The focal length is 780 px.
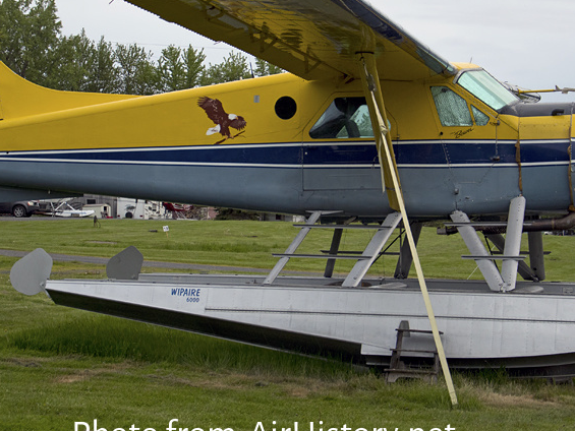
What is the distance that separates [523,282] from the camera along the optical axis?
31.2ft

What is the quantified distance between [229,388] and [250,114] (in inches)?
130

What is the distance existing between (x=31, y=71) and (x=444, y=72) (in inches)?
2340

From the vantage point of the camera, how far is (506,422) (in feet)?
20.4

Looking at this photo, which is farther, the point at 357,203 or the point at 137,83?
the point at 137,83

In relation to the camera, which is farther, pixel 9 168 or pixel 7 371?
pixel 9 168

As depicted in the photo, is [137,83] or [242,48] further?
[137,83]

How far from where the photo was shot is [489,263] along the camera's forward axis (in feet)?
27.3

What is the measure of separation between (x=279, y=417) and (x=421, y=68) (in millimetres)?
4102

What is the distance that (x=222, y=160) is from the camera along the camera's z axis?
9161 mm

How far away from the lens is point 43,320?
11185 mm

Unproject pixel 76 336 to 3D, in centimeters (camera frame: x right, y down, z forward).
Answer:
(-250, 144, 935)

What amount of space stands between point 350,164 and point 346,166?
52 millimetres

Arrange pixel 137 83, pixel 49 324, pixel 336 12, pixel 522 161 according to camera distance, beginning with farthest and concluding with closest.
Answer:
pixel 137 83 → pixel 49 324 → pixel 522 161 → pixel 336 12

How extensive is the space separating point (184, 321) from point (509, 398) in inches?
131

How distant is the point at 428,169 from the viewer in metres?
8.66

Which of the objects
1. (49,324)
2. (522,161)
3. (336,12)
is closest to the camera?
(336,12)

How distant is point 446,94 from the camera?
28.4ft

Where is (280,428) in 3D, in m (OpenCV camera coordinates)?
(-0.06, 1.56, 5.88)

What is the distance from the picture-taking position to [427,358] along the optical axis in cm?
772

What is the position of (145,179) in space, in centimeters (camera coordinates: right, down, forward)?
(-170, -43, 932)

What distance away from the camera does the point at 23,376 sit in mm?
7713

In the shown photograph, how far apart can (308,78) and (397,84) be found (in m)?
0.99
